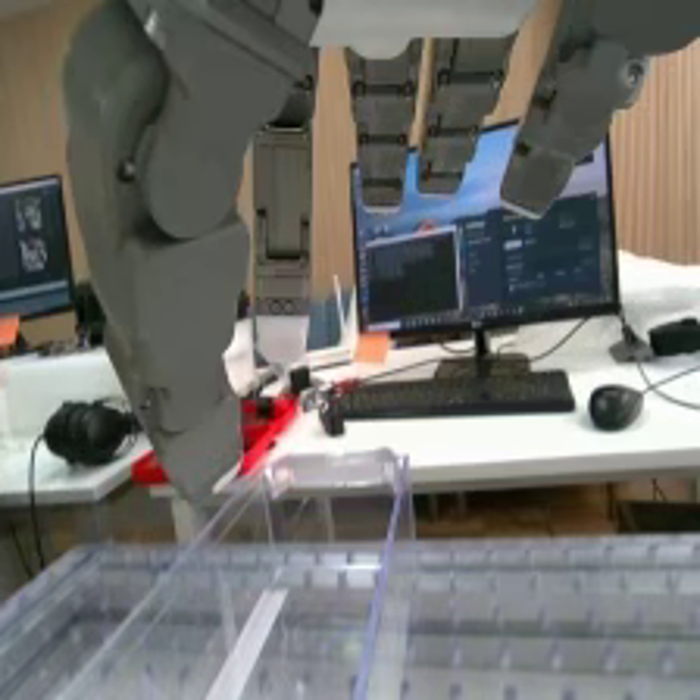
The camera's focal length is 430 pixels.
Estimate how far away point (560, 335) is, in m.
1.103
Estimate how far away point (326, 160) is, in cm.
274.4
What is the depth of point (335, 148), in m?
2.724
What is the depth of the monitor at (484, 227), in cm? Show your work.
True size ≈ 52.5 cm
Opposite edges: (357, 237), (612, 217)
Size in the image = √((612 - 357)² + (237 - 217)²) = 256 px
Distance = focal length · true size / size in the image = 430 · 52.5 / 256 = 88.2 cm
